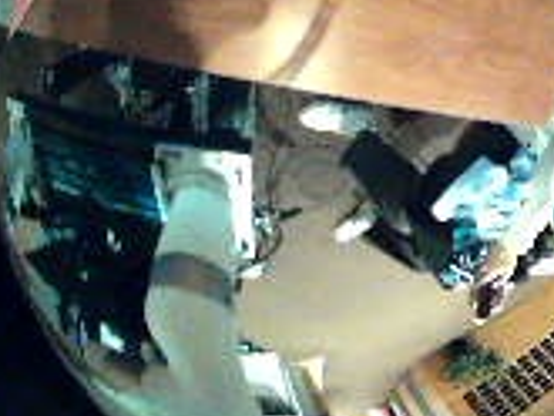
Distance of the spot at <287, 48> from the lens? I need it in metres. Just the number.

0.215

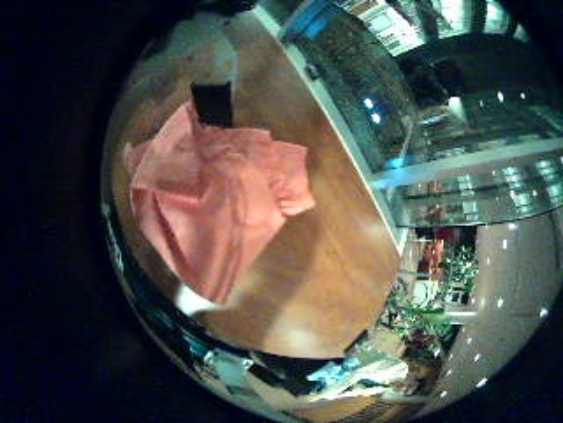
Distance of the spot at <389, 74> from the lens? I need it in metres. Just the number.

0.612

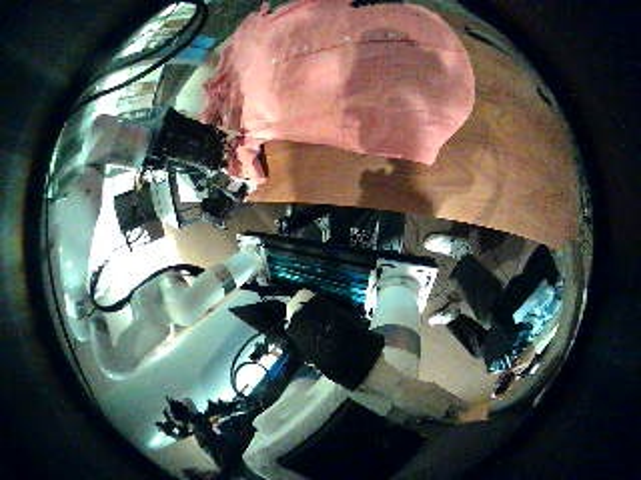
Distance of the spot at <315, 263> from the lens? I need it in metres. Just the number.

0.399

